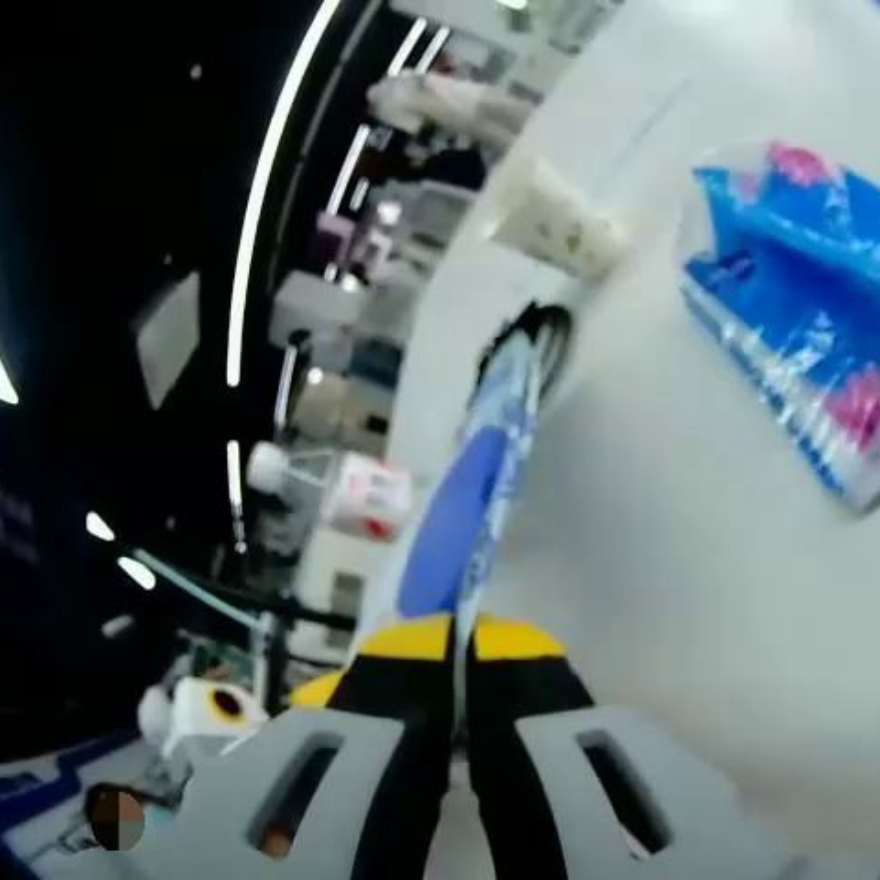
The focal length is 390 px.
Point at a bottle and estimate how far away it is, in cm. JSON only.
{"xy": [360, 495], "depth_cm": 25.4}
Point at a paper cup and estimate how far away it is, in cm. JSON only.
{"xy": [549, 220], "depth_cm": 20.5}
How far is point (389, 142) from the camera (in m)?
2.410
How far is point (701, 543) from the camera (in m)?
0.123
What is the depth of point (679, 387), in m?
0.156
